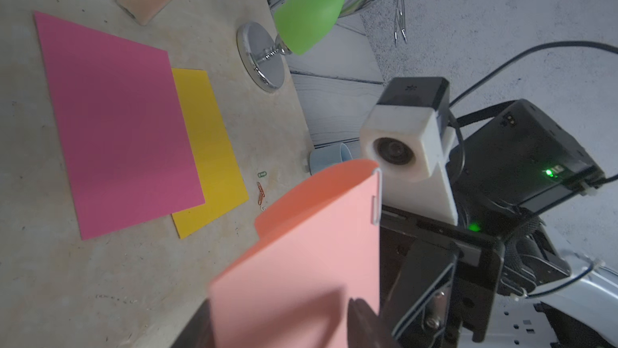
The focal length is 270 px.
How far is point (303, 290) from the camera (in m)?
0.082
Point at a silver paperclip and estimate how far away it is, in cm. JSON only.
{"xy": [377, 198], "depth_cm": 9.7}
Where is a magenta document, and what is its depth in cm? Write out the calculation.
Pixel: (120, 122)
Edge pixels: (99, 31), (143, 221)
Span in pixels = sqrt((143 - 99)^2 + (221 - 31)^2) = 195 px
Real span ≈ 20.4 cm
Depth = focal length * real span / span in pixels = 270 * 20.4 / 195 = 28.2 cm
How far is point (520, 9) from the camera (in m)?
0.563
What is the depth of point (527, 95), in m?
0.575
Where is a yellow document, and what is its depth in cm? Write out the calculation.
Pixel: (212, 156)
Edge pixels: (210, 84), (210, 222)
Span in pixels = 222 - 84 = 138 px
Real span ≈ 20.4 cm
Depth = focal length * real span / span in pixels = 270 * 20.4 / 138 = 39.9 cm
